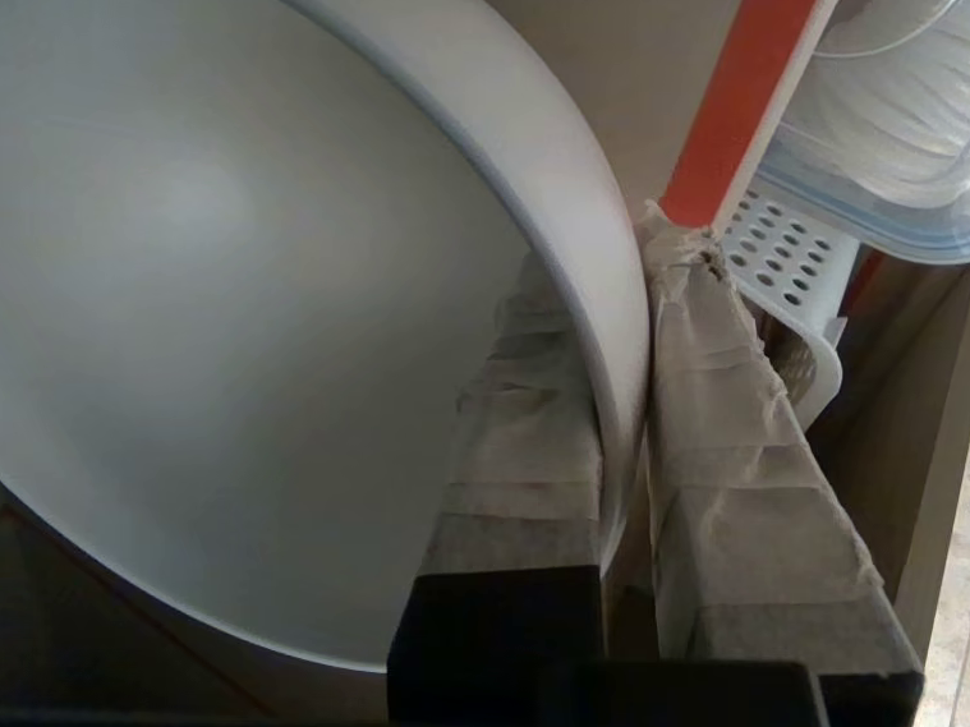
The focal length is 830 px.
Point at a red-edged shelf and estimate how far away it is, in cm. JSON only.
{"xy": [773, 22], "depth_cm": 11.4}
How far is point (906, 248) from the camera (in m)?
0.33
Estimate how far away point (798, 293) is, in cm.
41.7
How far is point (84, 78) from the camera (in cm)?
12.6
